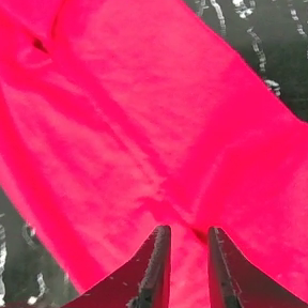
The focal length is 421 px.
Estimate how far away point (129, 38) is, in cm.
32.5
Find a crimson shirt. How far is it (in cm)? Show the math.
Position in the image: (168, 115)
Edges: (51, 252), (235, 52)
Apparent size = √((235 - 51)² + (252 - 52)²) = 272 px
Real size ≈ 21.1 cm
Distance = focal length · real size / apparent size = 421 · 21.1 / 272 = 32.7 cm
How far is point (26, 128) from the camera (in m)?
0.336
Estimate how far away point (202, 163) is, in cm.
31.3
